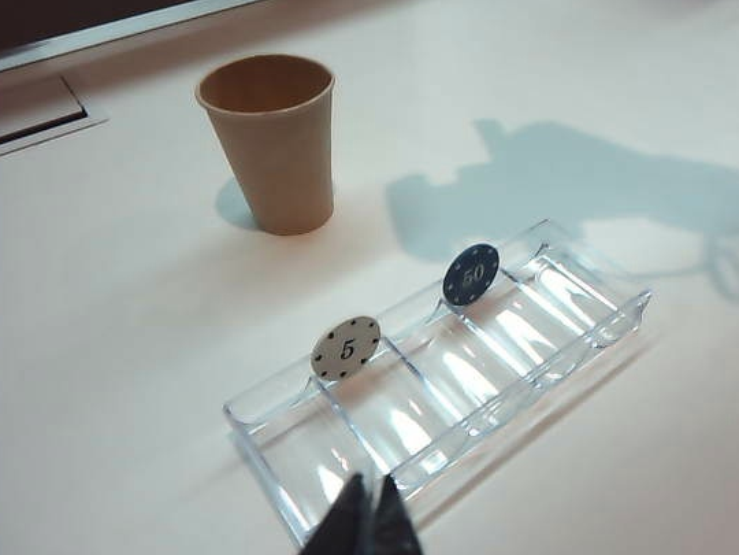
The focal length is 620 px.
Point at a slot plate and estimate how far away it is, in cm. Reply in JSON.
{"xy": [29, 113], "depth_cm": 51.4}
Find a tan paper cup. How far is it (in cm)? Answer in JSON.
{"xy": [270, 141], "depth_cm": 33.9}
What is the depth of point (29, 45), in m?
0.606
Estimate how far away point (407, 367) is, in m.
0.313
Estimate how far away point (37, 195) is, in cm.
43.1
